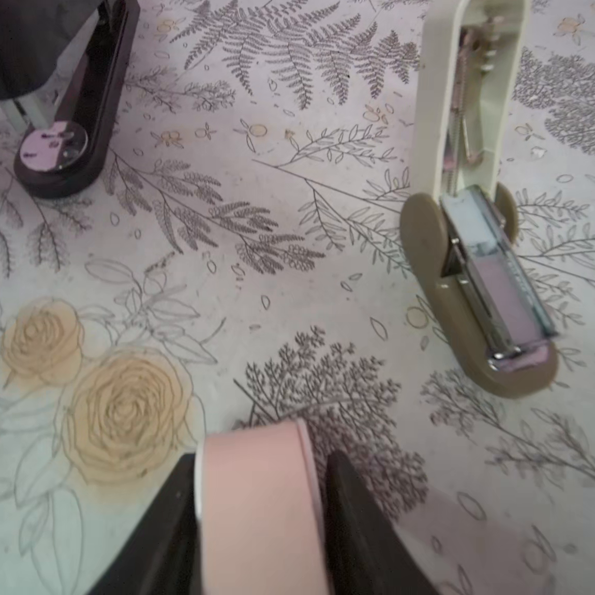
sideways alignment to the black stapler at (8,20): 78 millimetres left
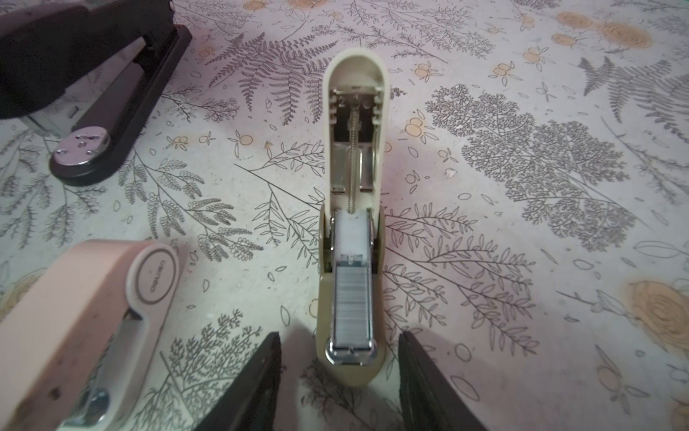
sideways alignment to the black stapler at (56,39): 134 millimetres left
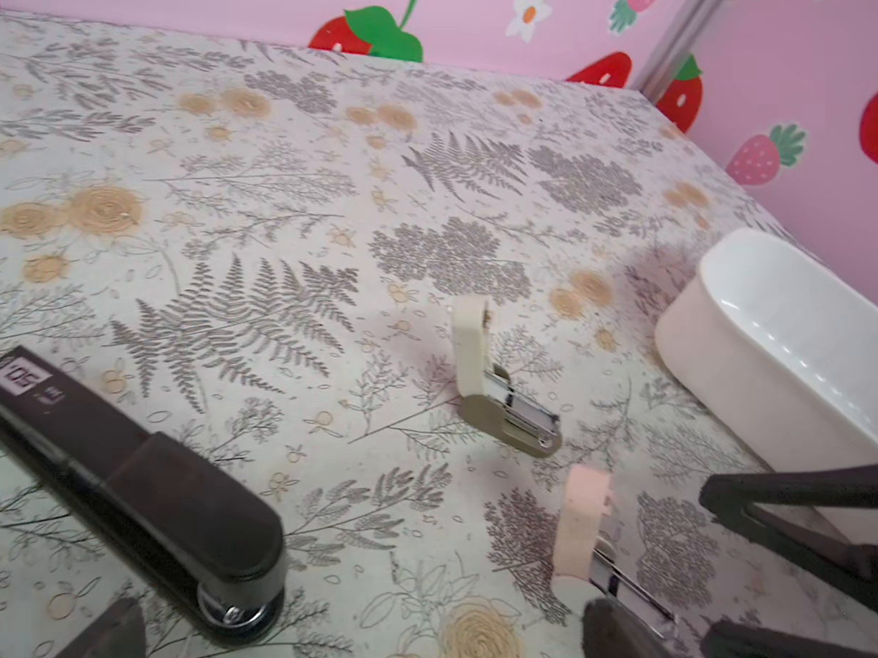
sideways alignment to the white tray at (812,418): 277 millimetres right
